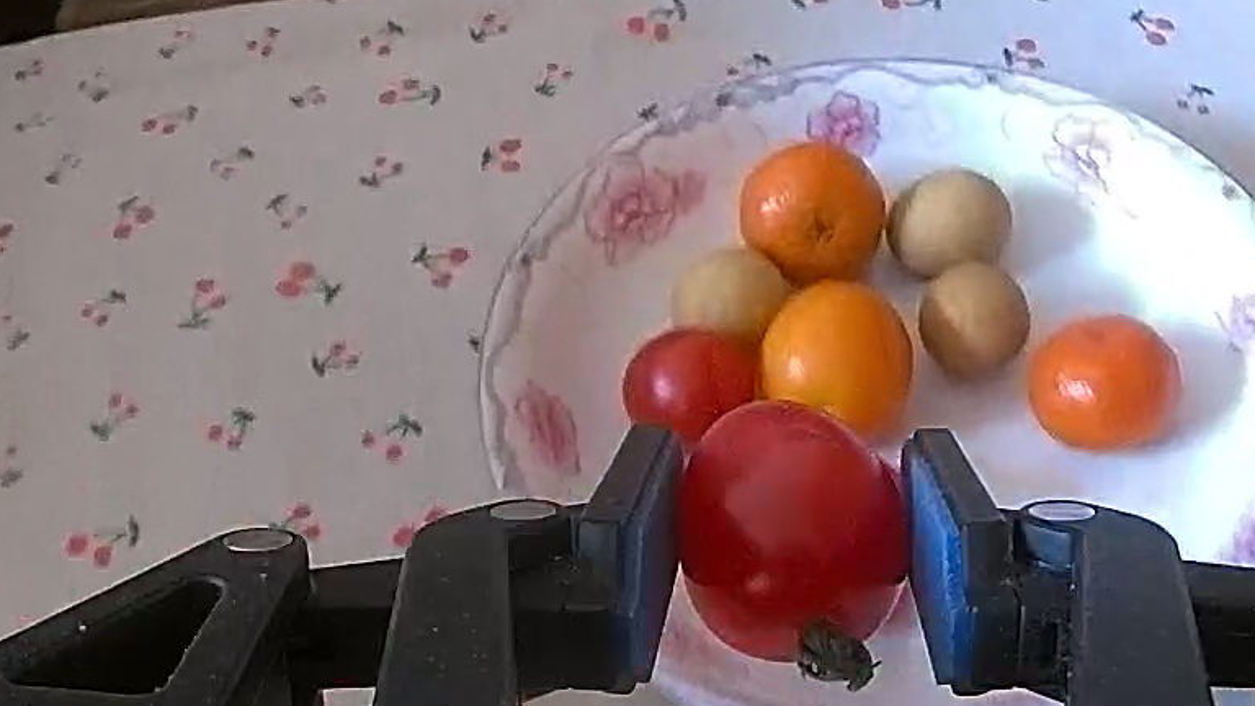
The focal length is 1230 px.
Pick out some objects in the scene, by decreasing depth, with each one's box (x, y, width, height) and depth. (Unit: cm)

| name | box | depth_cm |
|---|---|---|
| orange fruit | [739, 142, 148, 144] | 28.0 |
| orange fruit | [760, 279, 153, 156] | 25.1 |
| orange fruit | [1028, 315, 153, 136] | 25.0 |

